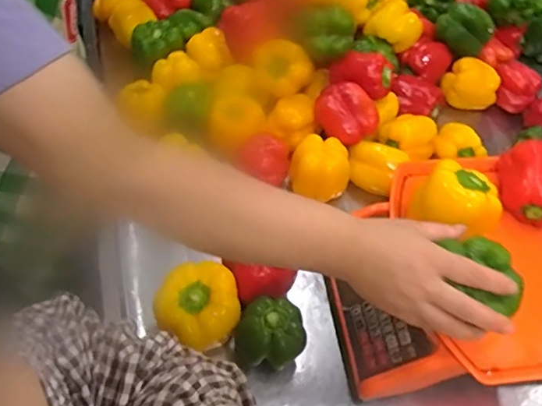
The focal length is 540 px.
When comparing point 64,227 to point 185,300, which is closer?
point 185,300

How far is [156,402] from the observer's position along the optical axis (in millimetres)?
304

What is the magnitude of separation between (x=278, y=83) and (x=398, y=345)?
419 millimetres

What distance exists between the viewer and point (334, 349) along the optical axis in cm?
68.3

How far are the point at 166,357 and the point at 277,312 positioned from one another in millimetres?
293

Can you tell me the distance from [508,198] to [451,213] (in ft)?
0.435

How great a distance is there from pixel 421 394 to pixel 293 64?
486 mm

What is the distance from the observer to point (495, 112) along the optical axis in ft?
3.290

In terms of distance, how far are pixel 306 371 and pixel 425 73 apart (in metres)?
0.566

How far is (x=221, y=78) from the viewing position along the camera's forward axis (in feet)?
2.920

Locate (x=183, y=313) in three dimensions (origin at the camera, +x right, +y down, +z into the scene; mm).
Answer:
(-100, 126, 611)

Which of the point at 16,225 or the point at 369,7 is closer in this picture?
the point at 16,225

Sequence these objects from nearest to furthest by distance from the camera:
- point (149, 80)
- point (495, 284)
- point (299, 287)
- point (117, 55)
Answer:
point (495, 284), point (299, 287), point (149, 80), point (117, 55)

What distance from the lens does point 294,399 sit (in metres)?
0.642

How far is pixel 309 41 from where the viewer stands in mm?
791

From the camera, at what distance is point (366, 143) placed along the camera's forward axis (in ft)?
2.736

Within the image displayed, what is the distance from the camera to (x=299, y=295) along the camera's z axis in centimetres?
72.1

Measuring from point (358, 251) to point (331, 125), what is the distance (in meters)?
0.371

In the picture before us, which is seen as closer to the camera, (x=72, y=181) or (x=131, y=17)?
(x=72, y=181)

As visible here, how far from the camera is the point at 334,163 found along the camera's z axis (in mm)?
778

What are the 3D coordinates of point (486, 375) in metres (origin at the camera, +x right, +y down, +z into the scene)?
(0.218, 0.175, 0.560)

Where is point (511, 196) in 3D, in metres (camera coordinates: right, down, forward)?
(0.289, -0.008, 0.660)

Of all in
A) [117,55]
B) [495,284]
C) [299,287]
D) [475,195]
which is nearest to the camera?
[495,284]
